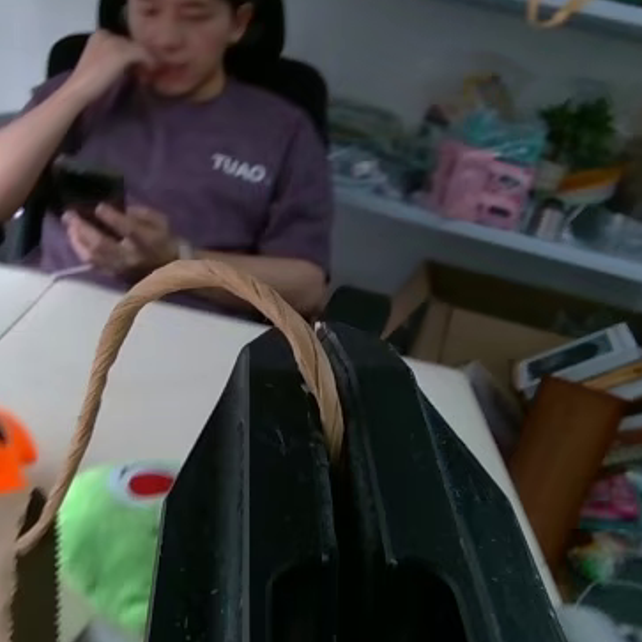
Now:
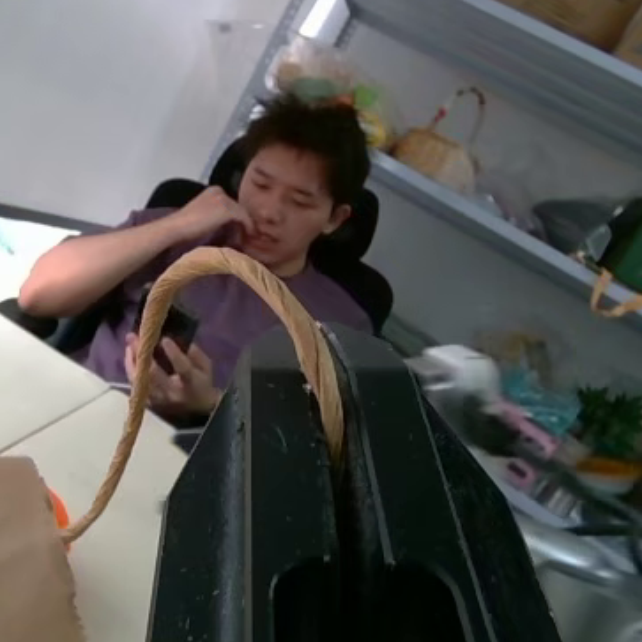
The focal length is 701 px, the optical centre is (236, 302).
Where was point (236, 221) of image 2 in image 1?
[135, 64]
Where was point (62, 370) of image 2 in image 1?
[1, 281]
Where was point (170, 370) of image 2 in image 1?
[117, 236]
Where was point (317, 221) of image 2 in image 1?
[220, 32]
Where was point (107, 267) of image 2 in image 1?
[25, 158]
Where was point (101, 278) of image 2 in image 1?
[23, 170]
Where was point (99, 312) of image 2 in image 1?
[40, 202]
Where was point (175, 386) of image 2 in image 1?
[129, 250]
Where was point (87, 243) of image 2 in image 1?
out of view
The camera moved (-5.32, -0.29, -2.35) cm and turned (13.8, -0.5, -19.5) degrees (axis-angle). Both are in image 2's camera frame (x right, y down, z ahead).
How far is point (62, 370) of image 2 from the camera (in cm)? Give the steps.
Match in image 1: (1, 281)
Lens distortion: small
Without the rotation = (1, 281) rotated by (-13.8, 0.5, 19.5) degrees = (-2, 371)
Parallax in x = -2 - 62 = -64 px
Pixels from centre = -2 - 236 = -238 px
Depth = (focal length × move right - pixels from centre × move ahead) / parallax = (701 × (-5.32) - (-238) × (-2.35)) / (-64) = (-3729.32 - 559.3) / (-64) = -4288.62 / (-64) = 67.0 cm
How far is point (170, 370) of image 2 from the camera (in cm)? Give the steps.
Match in image 1: (117, 236)
Lens distortion: small
Without the rotation = (117, 236) rotated by (-13.8, 0.5, 19.5) degrees = (123, 367)
Parallax in x = 123 - 170 = -47 px
Pixels from centre = 123 - 236 = -113 px
Depth = (focal length × move right - pixels from centre × move ahead) / parallax = (701 × (-5.32) - (-113) × (-2.35)) / (-47) = (-3729.32 - 265.55) / (-47) = -3994.87 / (-47) = 85.0 cm
